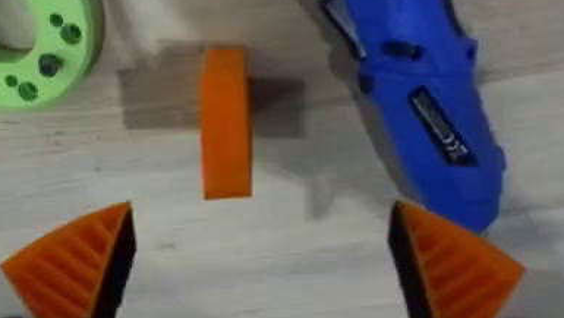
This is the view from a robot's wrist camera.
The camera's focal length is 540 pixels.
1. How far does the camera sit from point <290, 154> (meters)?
0.307 meters
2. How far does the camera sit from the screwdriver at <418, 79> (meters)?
0.248 meters
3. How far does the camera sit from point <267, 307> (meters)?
0.357 meters
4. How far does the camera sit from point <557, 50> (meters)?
0.289 meters
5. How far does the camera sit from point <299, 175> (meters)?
0.313 meters
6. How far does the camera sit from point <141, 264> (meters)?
0.335 meters
